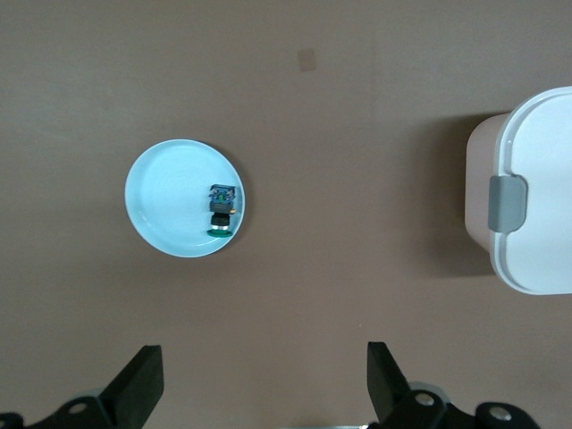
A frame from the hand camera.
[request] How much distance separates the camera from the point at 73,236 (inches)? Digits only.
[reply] 22.2
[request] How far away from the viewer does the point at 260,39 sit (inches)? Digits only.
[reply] 19.1
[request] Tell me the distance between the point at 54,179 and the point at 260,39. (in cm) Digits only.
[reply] 38.3
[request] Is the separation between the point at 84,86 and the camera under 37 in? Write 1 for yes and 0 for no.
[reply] 1
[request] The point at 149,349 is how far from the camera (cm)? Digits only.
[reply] 14.3
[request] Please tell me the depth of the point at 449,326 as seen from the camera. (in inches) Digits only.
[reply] 23.1
